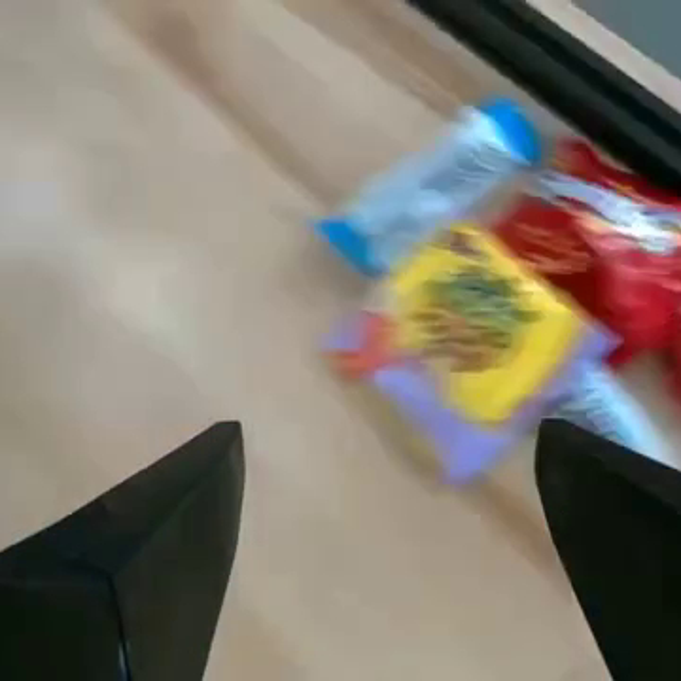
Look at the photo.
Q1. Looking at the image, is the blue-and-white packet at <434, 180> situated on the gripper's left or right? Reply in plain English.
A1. Aligning the TCP with the blue-and-white packet at <434, 180> requires a shift to the right.

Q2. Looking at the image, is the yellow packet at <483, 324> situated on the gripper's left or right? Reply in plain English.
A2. Aligning the TCP with the yellow packet at <483, 324> requires a shift to the right.

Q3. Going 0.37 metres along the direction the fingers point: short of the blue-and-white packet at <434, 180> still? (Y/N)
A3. N.

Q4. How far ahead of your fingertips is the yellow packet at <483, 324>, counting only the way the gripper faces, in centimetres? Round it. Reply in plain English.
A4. Along where the gripper points, the separation between its tips and the yellow packet at <483, 324> is 12 centimetres.

